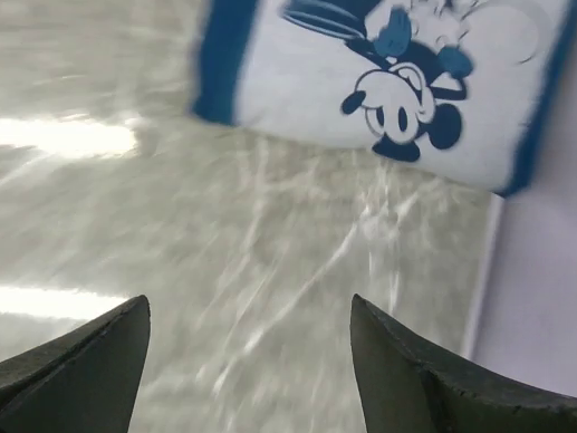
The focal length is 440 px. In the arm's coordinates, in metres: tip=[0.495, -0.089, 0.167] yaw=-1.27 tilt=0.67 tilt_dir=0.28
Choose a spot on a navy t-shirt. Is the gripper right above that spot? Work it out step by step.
Navy t-shirt: at (222, 56)
Going straight down, the gripper lands at: (256, 232)
Error right in the image ≈ -0.019 m
Error up in the image ≈ 0.113 m
Image right, in the arm's axes = (cos(yaw), sin(yaw)) = (cos(-1.27), sin(-1.27)) = (0.296, -0.955)
Image up, in the arm's axes = (-sin(yaw), cos(yaw)) = (0.955, 0.296)
Move = error right × image right + error up × image up = -0.019 × (0.296, -0.955) + 0.113 × (0.955, 0.296) = (0.102, 0.052) m
New position = tip + move = (0.495, -0.089) + (0.102, 0.052) = (0.597, -0.037) m
Distance to move = √(0.102² + 0.052²) = 0.114 m
Lined up (within 0.02 m)? 0.114 ≥ 0.02, so no
